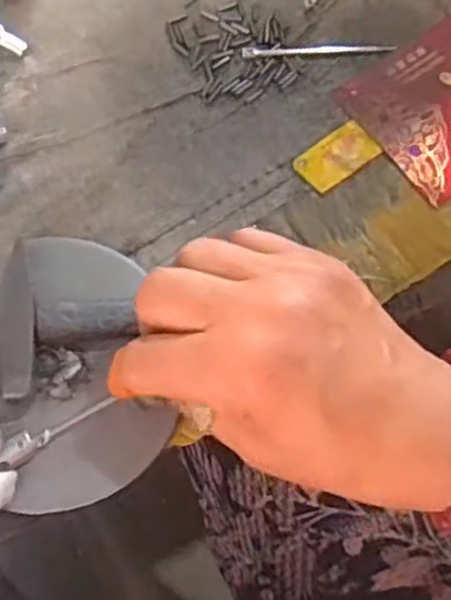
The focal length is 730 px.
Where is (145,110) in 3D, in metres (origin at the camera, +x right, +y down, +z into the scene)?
(-0.045, -0.105, 0.393)

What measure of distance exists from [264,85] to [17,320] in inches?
7.60

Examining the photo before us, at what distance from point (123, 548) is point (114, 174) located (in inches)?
23.89

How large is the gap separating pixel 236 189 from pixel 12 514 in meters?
0.194

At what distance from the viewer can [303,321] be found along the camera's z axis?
0.265 metres

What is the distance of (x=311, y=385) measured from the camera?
259 millimetres

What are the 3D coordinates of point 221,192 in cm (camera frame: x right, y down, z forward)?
(-0.3, -5.8, 38.3)

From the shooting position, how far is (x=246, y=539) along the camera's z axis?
18.51 inches

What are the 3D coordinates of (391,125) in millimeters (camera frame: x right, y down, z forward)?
(90, -96, 404)

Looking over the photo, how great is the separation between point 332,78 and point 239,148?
72 mm

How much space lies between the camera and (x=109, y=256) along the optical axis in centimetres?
35.5

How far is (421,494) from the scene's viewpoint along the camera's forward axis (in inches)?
10.70

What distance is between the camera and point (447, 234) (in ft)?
1.270

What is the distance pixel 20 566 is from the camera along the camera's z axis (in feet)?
2.831

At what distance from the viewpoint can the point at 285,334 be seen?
261 millimetres

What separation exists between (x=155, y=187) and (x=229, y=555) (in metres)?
0.260

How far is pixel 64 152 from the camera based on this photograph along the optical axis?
14.93 inches
